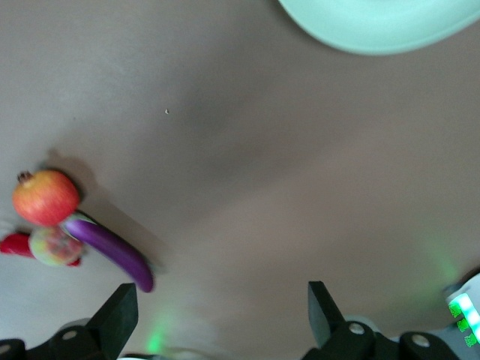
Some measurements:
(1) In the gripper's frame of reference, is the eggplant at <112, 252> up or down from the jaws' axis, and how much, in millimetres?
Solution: down: 97 millimetres
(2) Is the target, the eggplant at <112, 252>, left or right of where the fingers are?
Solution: left
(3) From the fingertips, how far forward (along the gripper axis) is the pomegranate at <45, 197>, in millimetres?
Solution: 217 millimetres
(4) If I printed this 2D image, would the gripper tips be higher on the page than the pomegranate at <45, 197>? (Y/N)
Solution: N
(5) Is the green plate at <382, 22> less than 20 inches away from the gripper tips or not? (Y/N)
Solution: Y
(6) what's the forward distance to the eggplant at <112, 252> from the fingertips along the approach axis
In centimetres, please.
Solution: 31.5 centimetres
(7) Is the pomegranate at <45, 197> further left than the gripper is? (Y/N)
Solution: Y
